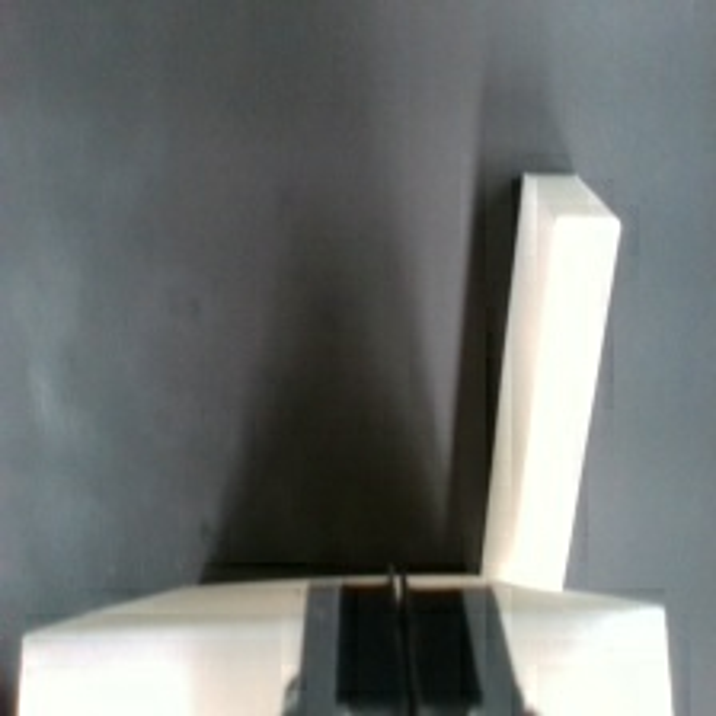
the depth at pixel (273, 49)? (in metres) 0.167 m.
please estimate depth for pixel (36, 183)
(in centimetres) 17.3 cm.
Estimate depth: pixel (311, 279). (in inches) 7.4 in.
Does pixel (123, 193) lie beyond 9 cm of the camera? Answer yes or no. Yes.
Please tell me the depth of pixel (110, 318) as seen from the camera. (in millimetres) 187 mm.
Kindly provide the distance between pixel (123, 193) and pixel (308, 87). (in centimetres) 6.8 cm.
